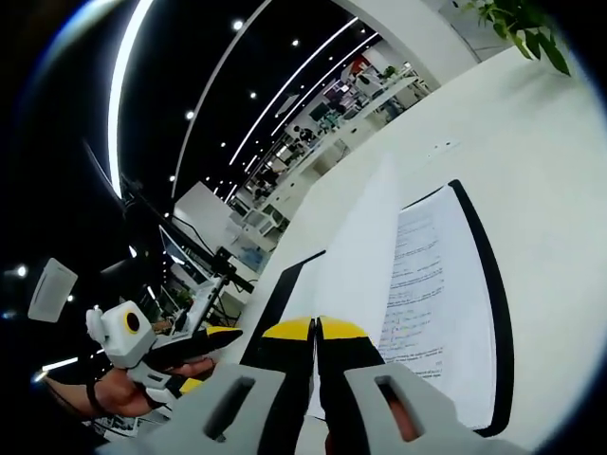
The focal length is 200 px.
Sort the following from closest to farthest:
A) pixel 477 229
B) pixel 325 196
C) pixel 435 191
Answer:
pixel 477 229 → pixel 435 191 → pixel 325 196

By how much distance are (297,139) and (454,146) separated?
5.651 metres

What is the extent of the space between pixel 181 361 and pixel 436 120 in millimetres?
761

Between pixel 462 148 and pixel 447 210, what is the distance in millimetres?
171

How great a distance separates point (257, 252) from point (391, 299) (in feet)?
14.070

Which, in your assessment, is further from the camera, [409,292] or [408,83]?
[408,83]

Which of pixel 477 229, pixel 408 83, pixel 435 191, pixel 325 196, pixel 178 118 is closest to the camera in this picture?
pixel 477 229

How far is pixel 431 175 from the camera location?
1.011 feet

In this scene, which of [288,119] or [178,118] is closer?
[178,118]

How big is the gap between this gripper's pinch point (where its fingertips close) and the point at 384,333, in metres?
0.100

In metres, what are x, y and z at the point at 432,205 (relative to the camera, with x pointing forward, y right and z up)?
(0.254, 0.177, 0.040)

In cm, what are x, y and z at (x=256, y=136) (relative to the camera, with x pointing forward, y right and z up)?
(533.3, -161.2, 283.8)

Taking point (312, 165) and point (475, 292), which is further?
point (312, 165)

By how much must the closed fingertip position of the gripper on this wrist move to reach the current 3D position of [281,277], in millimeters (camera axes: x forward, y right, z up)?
(427, -88, -65)

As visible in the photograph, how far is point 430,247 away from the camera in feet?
0.687

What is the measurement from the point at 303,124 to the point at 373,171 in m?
5.875

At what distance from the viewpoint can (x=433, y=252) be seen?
20.0 centimetres

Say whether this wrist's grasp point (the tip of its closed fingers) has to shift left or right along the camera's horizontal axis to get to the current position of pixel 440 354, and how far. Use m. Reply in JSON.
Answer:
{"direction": "right", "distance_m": 0.100}

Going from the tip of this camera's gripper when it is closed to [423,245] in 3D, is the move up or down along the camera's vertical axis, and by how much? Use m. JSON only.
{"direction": "up", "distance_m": 0.046}

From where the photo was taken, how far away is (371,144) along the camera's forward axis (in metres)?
0.789

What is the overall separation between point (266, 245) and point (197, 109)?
272.9 centimetres

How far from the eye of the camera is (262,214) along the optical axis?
328.1 centimetres

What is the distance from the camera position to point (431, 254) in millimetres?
202

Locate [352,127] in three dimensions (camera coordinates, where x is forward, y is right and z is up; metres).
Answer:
(2.056, 0.477, 1.211)

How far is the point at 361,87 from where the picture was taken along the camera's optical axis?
133.19 inches

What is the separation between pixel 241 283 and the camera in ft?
2.389

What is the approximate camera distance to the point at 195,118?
7.928 ft
